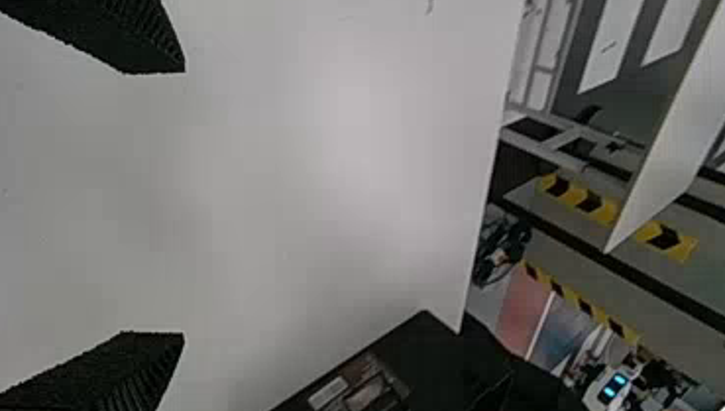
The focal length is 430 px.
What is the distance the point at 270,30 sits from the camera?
0.29m

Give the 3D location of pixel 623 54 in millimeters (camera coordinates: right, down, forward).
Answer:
(1474, -857, 2440)

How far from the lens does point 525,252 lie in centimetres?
277.0

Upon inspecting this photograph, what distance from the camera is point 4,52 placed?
0.20 m

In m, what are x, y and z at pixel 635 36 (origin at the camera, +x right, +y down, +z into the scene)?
(1.530, -0.950, 2.424)

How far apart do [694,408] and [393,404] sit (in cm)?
857.3

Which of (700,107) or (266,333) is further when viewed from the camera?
(700,107)

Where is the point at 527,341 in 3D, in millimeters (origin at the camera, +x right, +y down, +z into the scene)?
(1585, 1308, 4158)

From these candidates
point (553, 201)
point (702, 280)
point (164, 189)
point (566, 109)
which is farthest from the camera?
point (553, 201)

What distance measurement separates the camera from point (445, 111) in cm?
45.1

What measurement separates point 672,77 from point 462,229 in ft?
11.15

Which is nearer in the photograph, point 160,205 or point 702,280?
point 160,205

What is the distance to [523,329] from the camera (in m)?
4.04

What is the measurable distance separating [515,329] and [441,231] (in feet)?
12.43

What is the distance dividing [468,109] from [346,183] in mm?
172

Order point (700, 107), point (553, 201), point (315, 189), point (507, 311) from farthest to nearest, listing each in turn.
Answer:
point (507, 311) → point (553, 201) → point (700, 107) → point (315, 189)

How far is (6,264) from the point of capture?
25.1 cm

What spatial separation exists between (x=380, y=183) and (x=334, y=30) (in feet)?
0.55

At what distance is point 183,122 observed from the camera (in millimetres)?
280

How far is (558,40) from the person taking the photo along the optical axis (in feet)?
5.99

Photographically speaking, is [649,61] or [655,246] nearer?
[655,246]

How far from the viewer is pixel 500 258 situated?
2.60 m

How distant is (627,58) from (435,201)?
8.532 feet
